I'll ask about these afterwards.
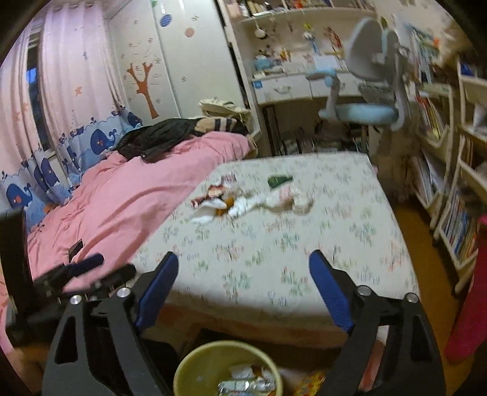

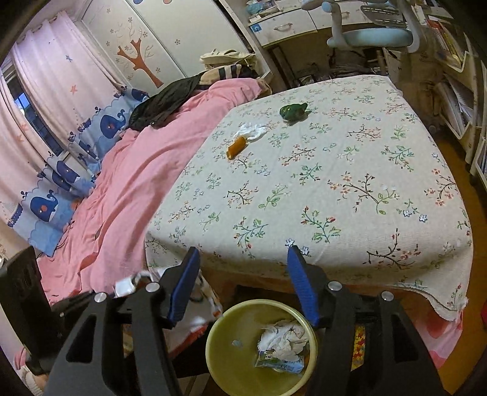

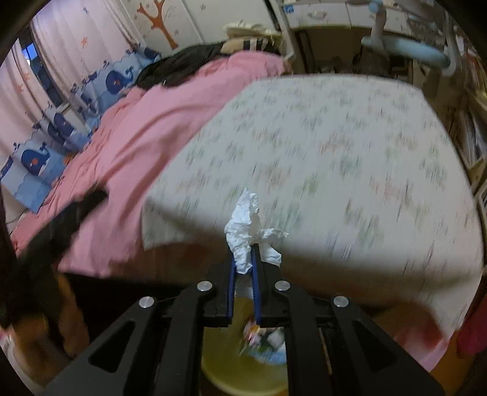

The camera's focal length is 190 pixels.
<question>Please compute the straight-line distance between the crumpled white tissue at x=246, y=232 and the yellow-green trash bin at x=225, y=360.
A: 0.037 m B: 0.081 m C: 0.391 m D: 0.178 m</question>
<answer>C</answer>
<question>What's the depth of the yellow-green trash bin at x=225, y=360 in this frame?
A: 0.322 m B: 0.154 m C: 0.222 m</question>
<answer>A</answer>
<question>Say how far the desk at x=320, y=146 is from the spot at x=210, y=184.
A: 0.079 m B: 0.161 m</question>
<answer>B</answer>
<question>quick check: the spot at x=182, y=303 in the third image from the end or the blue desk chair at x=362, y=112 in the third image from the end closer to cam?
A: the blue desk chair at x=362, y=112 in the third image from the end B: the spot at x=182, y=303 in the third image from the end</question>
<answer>B</answer>
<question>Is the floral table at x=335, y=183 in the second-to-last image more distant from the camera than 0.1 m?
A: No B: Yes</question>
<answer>B</answer>
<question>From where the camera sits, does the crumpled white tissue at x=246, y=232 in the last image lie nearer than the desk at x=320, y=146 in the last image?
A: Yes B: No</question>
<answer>A</answer>
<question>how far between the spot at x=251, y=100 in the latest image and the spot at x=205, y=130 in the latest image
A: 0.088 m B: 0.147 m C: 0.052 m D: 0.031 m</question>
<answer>B</answer>
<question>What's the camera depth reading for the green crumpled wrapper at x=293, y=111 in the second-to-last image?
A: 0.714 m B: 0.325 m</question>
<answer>B</answer>
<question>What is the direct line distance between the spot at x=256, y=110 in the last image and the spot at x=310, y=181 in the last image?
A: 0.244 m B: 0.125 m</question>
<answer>A</answer>
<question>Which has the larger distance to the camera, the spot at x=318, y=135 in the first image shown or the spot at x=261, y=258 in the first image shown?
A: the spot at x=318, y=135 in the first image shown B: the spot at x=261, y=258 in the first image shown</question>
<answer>A</answer>
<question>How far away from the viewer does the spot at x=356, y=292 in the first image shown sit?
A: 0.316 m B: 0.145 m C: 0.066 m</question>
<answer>C</answer>
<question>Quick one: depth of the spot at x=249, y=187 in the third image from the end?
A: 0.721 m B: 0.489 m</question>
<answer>B</answer>
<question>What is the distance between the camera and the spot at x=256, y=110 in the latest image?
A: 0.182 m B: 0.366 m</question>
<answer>B</answer>
